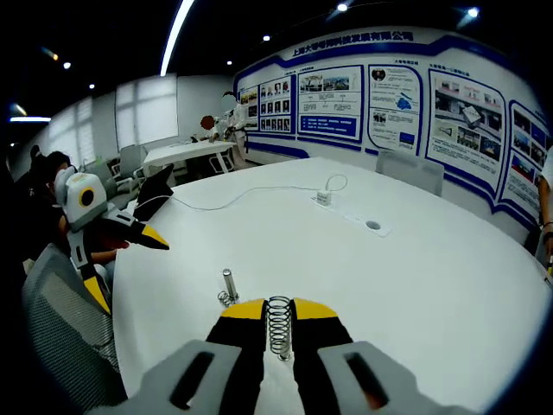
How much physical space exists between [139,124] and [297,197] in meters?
4.441

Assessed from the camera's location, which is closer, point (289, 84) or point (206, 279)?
point (206, 279)

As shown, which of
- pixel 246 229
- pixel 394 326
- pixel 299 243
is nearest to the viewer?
pixel 394 326

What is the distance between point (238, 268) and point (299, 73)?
3087 millimetres

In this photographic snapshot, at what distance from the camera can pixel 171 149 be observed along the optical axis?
229.0 cm

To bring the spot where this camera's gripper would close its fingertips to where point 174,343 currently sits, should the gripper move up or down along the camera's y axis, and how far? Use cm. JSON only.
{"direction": "down", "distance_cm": 11.2}

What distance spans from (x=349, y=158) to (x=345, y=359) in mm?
2527

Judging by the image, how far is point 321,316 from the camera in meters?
0.078

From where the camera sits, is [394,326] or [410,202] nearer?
[394,326]

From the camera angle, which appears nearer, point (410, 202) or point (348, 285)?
point (348, 285)

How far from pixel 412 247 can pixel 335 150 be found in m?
2.314

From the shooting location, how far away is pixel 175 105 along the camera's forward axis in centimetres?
322.0

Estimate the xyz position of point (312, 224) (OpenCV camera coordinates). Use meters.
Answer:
(0.078, 0.026, 0.438)

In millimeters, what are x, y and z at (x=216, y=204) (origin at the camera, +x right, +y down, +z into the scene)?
(-197, -28, 539)

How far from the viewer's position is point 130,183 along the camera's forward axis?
5.618ft

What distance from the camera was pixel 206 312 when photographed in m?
0.222

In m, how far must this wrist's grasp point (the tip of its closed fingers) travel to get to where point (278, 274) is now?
0.177

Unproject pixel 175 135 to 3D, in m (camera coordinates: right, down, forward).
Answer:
(-2.478, -1.861, 3.524)

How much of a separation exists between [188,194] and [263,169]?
0.410 meters

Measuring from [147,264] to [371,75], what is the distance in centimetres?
251.0

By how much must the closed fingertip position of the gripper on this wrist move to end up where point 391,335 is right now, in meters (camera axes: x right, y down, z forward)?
(0.152, 0.108, 0.050)

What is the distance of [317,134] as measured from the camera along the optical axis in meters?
2.521

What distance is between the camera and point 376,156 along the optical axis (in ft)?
6.341

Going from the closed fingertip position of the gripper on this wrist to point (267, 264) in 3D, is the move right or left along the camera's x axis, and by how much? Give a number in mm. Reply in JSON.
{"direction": "left", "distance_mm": 27}

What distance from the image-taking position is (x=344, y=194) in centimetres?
61.1

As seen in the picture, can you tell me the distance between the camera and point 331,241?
37.7 centimetres

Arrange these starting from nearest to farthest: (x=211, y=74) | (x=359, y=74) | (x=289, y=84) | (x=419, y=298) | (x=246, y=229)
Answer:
1. (x=419, y=298)
2. (x=246, y=229)
3. (x=359, y=74)
4. (x=289, y=84)
5. (x=211, y=74)
